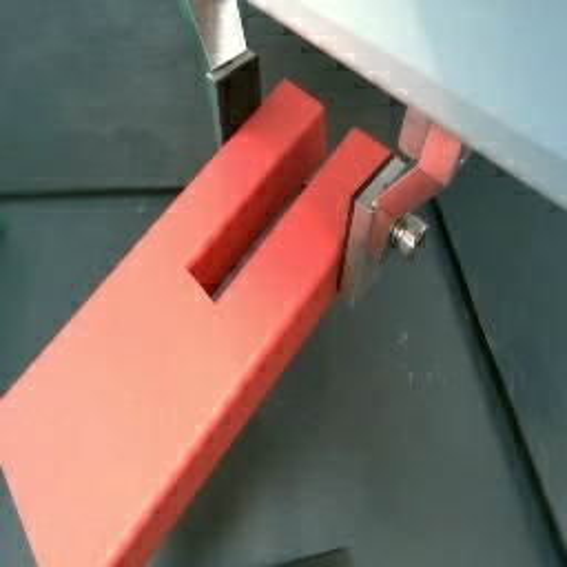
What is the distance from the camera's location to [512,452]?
208 mm

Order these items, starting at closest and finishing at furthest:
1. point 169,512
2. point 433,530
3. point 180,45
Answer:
point 169,512 < point 433,530 < point 180,45

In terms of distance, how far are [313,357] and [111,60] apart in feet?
0.742

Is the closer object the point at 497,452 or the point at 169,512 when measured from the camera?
the point at 169,512

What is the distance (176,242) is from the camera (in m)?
0.136

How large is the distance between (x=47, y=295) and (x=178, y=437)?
190mm

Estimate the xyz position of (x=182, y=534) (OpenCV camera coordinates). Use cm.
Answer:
(-5.0, 10.1, 18.3)

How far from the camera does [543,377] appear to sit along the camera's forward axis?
0.203 meters

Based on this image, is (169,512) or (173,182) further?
(173,182)

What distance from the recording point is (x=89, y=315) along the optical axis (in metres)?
0.127

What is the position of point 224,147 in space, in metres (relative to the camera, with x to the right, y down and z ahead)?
(-0.023, -0.045, 0.151)

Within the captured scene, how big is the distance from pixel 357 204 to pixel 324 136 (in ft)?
0.201

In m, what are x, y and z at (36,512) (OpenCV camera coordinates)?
(-0.074, 0.053, 0.105)

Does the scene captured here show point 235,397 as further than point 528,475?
No

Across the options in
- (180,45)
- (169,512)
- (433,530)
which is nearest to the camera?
(169,512)

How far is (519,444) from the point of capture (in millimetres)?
211

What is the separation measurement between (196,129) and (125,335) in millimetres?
186

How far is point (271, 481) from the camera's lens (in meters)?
0.196

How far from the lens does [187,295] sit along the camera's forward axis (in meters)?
0.128

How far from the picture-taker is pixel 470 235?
0.258 metres

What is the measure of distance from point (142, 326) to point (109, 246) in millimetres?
165

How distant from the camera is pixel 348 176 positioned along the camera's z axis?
137 millimetres

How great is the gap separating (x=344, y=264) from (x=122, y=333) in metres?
0.084
